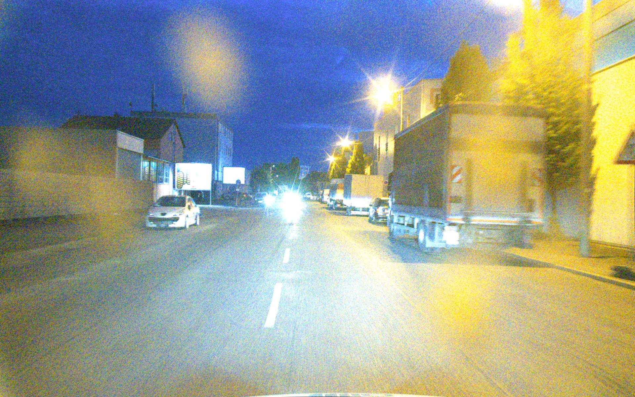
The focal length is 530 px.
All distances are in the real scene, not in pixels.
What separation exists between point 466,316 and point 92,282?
6.27 m

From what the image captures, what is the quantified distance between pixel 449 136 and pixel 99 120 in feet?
230

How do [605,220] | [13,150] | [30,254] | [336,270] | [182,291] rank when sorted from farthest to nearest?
1. [13,150]
2. [605,220]
3. [30,254]
4. [336,270]
5. [182,291]

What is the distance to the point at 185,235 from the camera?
20354 millimetres

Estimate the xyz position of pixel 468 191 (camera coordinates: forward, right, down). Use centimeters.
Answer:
(1343, 368, -10)

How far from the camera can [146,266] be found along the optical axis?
11.3 meters

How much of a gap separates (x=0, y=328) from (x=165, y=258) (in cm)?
684

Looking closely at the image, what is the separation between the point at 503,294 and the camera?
8.59 m

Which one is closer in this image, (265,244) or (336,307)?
(336,307)

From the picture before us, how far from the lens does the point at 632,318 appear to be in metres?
6.97

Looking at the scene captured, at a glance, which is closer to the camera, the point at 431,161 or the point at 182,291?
the point at 182,291

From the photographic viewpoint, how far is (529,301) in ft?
26.1

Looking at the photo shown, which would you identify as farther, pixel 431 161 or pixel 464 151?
pixel 431 161

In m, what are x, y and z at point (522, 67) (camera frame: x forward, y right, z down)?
(19.17, 7.16, -4.38)

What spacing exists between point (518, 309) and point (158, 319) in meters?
4.76

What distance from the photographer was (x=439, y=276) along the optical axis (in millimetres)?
10537

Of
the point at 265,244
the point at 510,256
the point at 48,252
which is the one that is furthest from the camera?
the point at 265,244

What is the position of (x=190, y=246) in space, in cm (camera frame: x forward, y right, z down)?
(1599, -397, 146)

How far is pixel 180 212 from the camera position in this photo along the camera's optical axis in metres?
22.5

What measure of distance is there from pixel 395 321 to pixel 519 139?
8781mm

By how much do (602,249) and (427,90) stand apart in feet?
108

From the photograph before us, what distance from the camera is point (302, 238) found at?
1923 cm

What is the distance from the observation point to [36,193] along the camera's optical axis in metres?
22.8
